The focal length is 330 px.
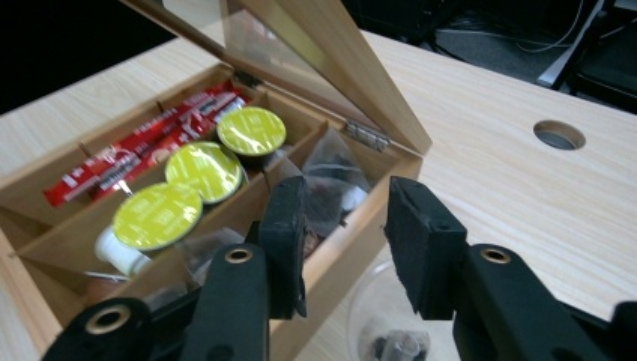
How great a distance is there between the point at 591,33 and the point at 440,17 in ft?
3.292

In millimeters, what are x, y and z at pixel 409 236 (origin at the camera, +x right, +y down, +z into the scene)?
(23, 14, 83)

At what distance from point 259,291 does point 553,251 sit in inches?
11.36

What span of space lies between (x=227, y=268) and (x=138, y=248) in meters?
0.147

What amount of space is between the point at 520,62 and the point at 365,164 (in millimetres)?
1800

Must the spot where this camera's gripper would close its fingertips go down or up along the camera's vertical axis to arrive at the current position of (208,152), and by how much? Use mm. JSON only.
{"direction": "up", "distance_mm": 27}

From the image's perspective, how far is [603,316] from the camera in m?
0.228

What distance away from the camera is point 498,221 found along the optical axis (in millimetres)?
283

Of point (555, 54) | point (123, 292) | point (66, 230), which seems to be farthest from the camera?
point (555, 54)

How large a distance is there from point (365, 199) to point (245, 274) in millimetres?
152

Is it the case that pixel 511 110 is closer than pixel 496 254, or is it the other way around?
pixel 496 254

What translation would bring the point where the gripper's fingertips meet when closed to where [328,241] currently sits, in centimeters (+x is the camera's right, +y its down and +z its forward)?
(-0.3, 2.9, 7.7)

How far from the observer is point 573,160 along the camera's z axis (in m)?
0.328

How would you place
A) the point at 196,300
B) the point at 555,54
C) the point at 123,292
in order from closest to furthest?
the point at 196,300
the point at 123,292
the point at 555,54

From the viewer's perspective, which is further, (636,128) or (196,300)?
(636,128)

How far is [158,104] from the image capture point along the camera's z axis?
0.291 metres

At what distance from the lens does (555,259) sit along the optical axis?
25.8 cm

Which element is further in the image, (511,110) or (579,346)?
(511,110)

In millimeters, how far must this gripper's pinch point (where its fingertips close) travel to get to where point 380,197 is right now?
102

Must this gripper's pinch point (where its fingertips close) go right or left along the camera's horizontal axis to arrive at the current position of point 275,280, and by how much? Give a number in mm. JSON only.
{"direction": "left", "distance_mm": 19}

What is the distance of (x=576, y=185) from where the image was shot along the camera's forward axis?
12.06 inches

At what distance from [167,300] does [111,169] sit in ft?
0.366

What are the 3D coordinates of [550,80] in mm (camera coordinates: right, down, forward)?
(1065, -456, 1483)

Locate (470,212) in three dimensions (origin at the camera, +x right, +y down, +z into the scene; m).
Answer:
(0.136, 0.029, 0.290)

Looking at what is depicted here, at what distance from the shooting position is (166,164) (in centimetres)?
24.1

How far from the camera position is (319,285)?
18.2 centimetres

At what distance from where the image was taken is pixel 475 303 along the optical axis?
62 millimetres
